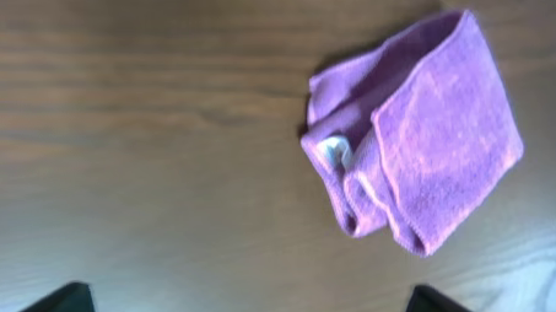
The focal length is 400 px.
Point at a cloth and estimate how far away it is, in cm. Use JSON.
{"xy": [417, 132], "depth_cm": 26.4}
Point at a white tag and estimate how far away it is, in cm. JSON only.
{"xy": [338, 152], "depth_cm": 26.8}
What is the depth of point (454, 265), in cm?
32.9
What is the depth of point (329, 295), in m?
0.290
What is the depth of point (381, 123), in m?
0.251
